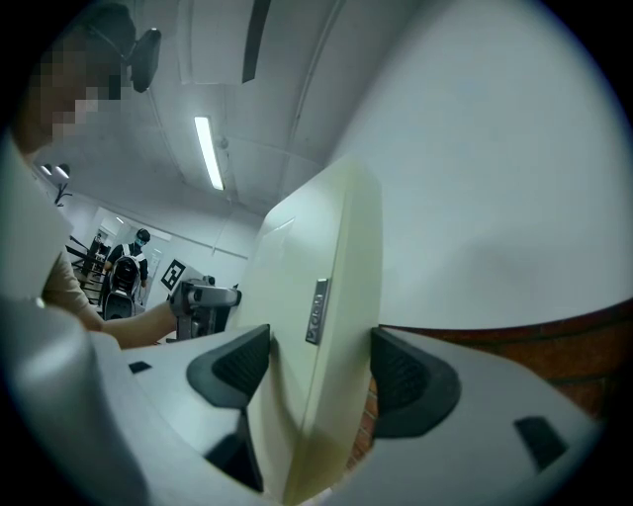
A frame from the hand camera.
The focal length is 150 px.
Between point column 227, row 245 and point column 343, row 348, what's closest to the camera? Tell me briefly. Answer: Point column 343, row 348, I think.
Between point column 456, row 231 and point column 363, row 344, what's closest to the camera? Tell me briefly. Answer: Point column 363, row 344, I think.
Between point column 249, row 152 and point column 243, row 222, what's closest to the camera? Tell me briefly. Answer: Point column 249, row 152, I think.
